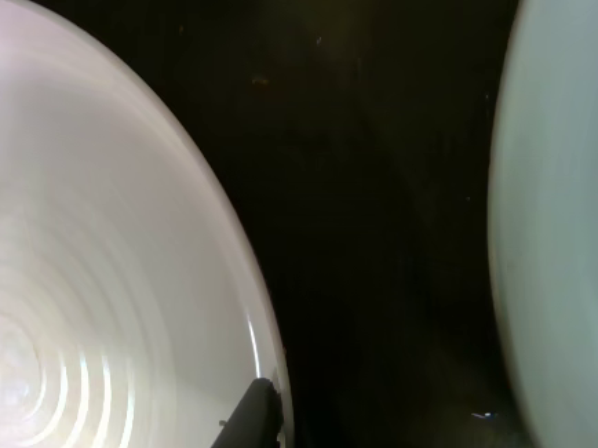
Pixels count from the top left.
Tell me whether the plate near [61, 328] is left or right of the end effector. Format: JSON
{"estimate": "left"}

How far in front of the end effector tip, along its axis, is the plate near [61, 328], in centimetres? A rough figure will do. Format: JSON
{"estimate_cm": 3}

